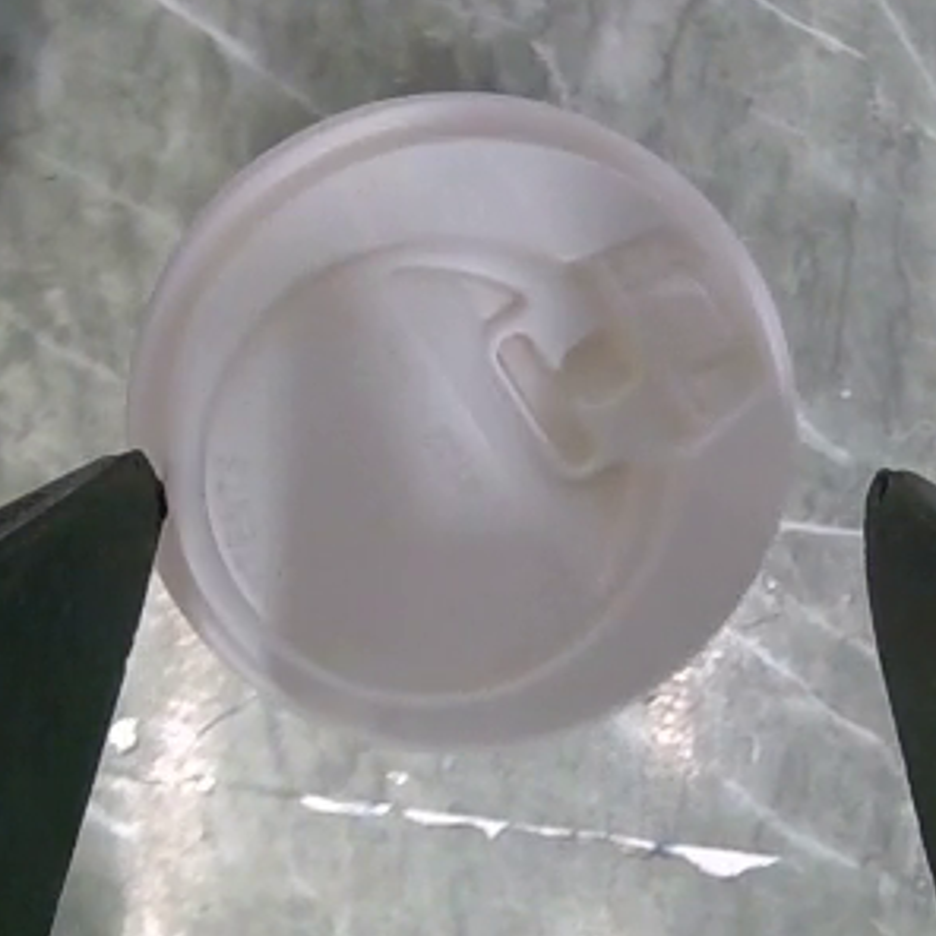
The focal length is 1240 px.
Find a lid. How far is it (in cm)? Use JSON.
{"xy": [466, 371], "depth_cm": 15.3}
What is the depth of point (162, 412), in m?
0.153
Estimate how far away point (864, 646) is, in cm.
29.3
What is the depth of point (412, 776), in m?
0.280
